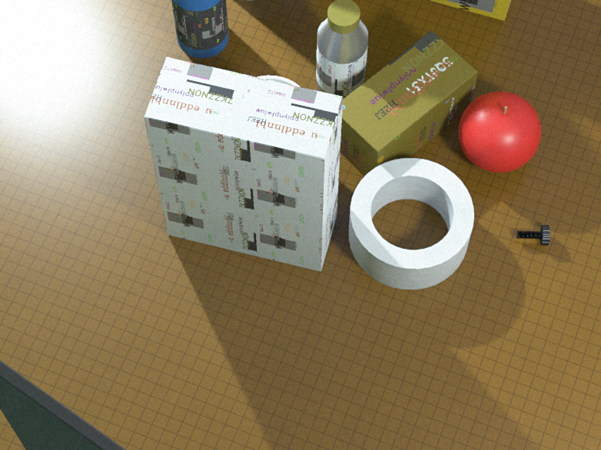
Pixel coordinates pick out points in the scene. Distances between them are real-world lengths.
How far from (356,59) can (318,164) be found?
0.231 m

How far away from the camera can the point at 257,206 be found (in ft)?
3.933

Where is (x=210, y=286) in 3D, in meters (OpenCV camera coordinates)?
(-0.083, 0.057, 1.282)

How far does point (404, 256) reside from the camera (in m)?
1.243

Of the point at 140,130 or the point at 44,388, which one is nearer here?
the point at 44,388

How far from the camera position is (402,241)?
130.2 centimetres

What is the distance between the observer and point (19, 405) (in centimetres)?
80.6

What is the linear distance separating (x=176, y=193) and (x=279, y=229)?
0.318 ft

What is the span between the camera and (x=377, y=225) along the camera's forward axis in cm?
131.0

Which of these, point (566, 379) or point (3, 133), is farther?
point (3, 133)

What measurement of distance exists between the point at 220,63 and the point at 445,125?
9.24 inches

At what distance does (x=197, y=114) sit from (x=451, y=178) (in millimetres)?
283

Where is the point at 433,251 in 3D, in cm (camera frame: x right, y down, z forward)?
(12.0, 2.4, 124.5)

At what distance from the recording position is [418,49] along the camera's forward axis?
1.315 m

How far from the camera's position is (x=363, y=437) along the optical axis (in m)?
1.219

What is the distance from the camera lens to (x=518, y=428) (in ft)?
4.012
